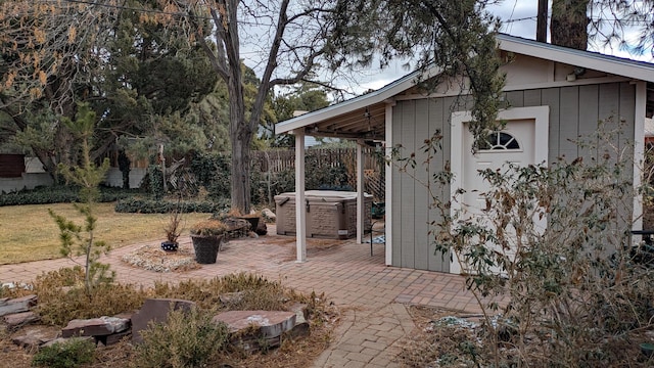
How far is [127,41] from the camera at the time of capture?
13266 millimetres

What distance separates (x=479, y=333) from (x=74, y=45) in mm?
8592

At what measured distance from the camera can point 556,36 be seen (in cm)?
729

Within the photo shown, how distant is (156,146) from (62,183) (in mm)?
4752

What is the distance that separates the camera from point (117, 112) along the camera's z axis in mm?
15172

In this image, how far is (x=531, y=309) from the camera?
2377 millimetres

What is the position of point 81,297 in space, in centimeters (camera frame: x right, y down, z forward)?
(-222, 103, 399)

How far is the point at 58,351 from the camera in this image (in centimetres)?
306

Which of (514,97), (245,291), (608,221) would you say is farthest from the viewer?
(514,97)

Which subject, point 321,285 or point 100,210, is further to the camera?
point 100,210

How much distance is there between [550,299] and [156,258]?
5711 mm

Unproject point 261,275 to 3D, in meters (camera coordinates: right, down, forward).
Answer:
(-0.86, 1.19, 5.75)

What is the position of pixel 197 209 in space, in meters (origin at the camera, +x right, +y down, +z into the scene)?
(-3.73, 0.72, 12.77)

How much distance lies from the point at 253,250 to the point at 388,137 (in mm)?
3138

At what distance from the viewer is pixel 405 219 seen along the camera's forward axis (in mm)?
5945

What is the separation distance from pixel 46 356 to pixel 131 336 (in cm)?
66

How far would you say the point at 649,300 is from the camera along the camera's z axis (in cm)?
266

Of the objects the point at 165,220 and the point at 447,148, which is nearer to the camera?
the point at 447,148

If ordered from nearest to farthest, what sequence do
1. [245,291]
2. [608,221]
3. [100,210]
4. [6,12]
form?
[608,221] < [245,291] < [6,12] < [100,210]

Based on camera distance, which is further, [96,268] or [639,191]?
[96,268]

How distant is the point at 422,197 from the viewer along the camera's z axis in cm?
582

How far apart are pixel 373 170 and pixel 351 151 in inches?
33.8

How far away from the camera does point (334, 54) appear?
455 cm
